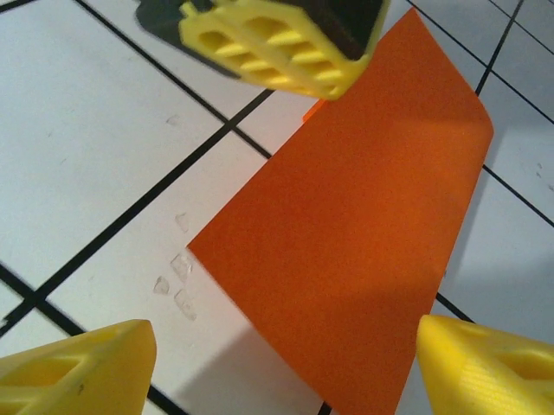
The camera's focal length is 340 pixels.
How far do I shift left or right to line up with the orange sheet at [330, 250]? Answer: About 2.0 cm right.
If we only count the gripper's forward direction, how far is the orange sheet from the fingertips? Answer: 5.0 cm ahead.
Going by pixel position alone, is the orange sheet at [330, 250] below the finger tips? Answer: No.
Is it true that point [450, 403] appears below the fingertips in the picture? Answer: Yes.
